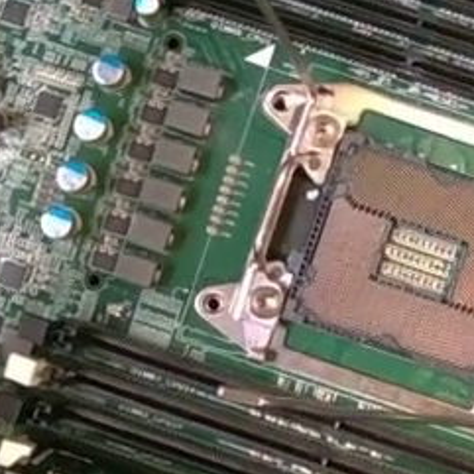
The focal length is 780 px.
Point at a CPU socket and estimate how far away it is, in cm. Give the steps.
Pixel: (473, 278)
Edge pixels: (375, 402), (470, 122)
Apparent size = √((470 − 375)² + (402 − 122)²) = 296 px
True size ≈ 7.8 cm
Depth = focal length × true size / apparent size = 780 × 7.8 / 296 = 20.6 cm
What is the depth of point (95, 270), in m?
0.208
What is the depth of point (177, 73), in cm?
20.6
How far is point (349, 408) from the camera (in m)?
0.202
